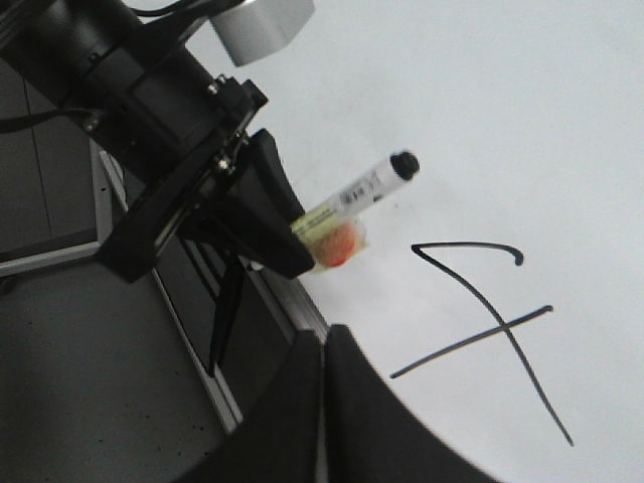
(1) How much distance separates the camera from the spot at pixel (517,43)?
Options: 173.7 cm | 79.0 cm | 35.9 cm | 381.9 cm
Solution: 35.9 cm
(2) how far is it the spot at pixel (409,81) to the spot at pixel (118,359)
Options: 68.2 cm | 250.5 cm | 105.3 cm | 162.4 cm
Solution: 105.3 cm
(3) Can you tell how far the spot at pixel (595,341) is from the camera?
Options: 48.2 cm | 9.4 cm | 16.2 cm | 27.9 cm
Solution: 27.9 cm
